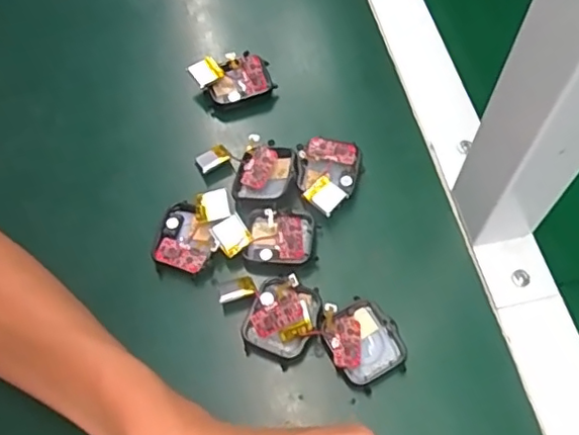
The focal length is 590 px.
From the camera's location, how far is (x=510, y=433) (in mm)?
314

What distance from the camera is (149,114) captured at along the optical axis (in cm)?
41.3

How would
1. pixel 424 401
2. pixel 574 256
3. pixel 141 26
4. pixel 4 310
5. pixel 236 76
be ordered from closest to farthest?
pixel 4 310
pixel 424 401
pixel 574 256
pixel 236 76
pixel 141 26

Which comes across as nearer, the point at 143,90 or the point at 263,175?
the point at 263,175

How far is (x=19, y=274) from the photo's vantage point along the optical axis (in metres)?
0.303

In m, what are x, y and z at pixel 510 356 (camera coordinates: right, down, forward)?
(0.125, 0.078, 0.335)

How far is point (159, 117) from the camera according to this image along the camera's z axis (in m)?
0.411

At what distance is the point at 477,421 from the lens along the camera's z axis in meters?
0.318

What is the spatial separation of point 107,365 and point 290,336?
0.100 meters

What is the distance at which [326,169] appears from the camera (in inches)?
15.08

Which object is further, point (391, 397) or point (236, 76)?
point (236, 76)

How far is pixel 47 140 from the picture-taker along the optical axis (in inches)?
16.06

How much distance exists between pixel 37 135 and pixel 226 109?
0.432 feet

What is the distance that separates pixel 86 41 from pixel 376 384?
1.080ft

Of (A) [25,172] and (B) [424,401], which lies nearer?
(B) [424,401]

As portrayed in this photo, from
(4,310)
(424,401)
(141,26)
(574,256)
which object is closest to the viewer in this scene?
(4,310)

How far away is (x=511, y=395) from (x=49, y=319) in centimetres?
24.5

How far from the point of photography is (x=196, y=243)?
1.191 ft

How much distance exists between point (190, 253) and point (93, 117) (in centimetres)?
13.7

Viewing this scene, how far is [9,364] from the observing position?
309 mm

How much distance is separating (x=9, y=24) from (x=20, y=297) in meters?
0.259

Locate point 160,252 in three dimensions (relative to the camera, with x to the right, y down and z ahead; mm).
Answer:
(-77, 21, 356)

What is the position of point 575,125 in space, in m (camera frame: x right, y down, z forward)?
(0.124, -0.040, 0.258)
